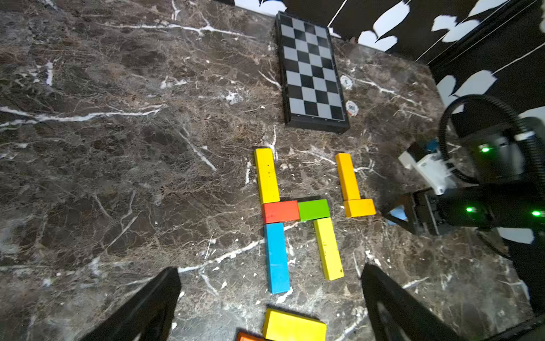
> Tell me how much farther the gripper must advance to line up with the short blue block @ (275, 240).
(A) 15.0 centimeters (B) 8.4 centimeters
A
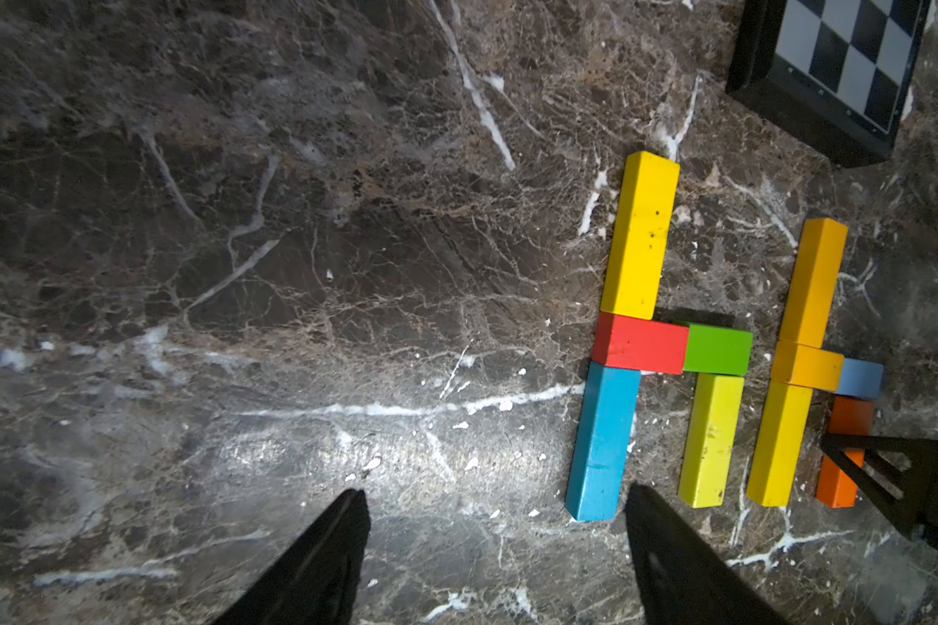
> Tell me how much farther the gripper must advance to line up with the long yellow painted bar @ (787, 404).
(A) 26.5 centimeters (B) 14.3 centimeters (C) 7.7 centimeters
B
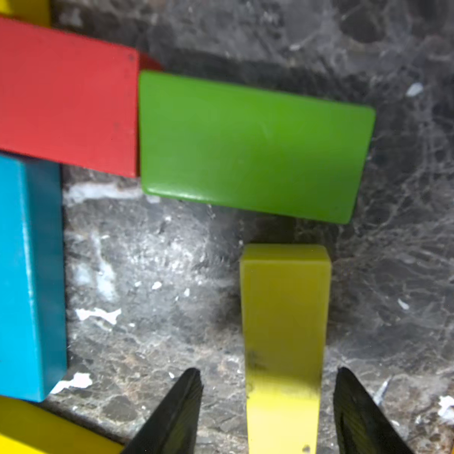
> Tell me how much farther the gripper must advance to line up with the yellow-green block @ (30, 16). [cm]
1.9 centimeters
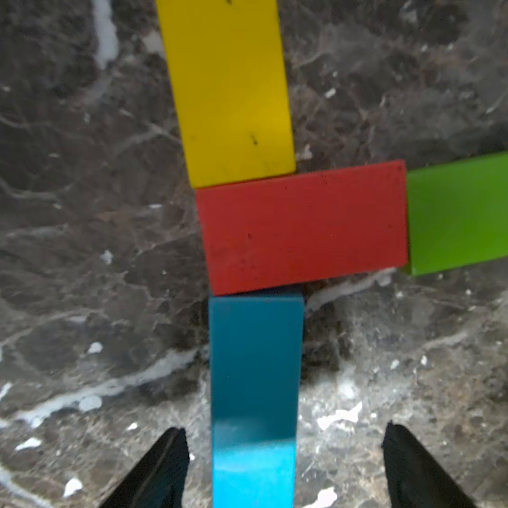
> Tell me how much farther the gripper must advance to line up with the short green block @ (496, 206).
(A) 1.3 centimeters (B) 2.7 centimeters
B
